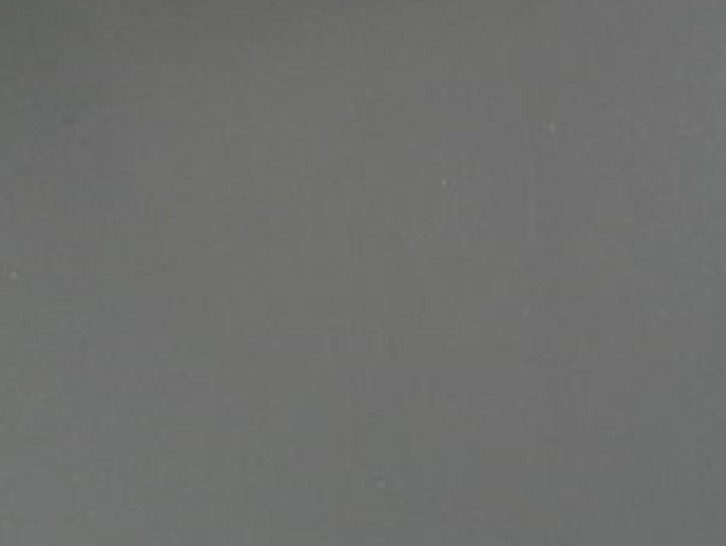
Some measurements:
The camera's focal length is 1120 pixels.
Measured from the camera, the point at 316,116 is 322 mm away.
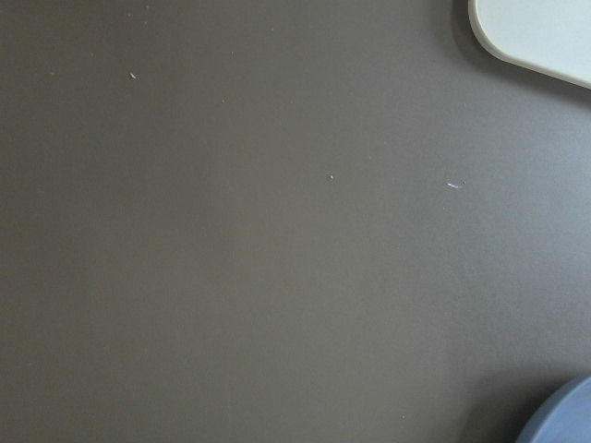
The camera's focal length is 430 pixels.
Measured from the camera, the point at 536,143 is 314 mm away.
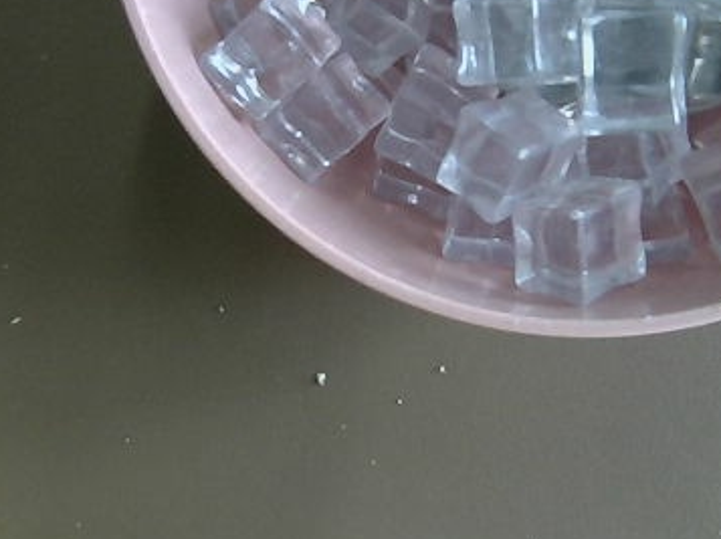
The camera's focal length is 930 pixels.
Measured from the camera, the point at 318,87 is 222 mm away.
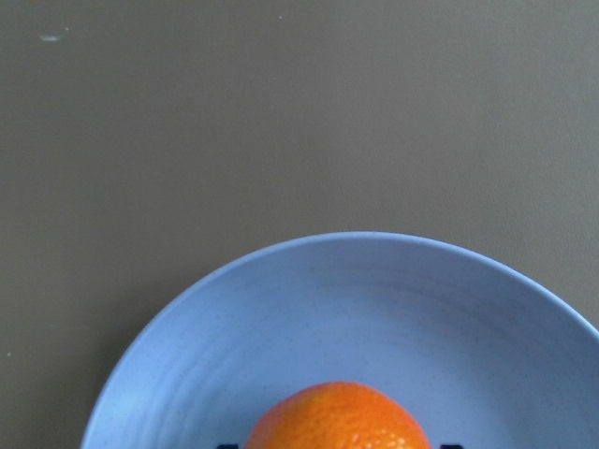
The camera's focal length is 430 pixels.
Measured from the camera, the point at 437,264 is 165 mm away.
